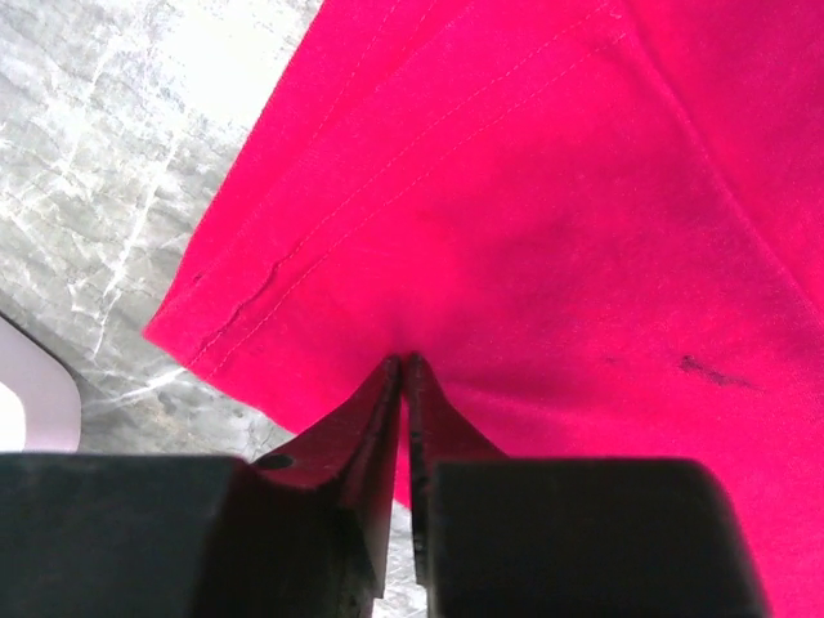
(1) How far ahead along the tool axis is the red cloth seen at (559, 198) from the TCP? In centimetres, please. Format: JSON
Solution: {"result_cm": 1.6}
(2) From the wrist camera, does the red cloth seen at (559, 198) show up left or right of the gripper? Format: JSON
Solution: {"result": "right"}
